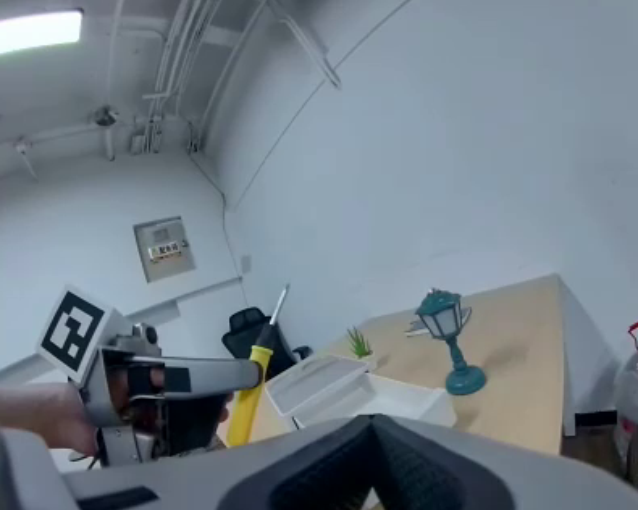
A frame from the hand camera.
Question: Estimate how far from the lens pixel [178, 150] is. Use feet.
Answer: Estimated at 8.8 ft.

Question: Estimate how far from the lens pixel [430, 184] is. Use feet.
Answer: Estimated at 3.2 ft.

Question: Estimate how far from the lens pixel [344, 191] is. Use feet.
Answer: Estimated at 4.5 ft.

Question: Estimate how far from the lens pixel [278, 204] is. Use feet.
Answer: Estimated at 6.3 ft.

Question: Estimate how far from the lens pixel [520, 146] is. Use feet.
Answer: Estimated at 2.2 ft.

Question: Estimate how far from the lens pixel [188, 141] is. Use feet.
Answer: Estimated at 8.9 ft.

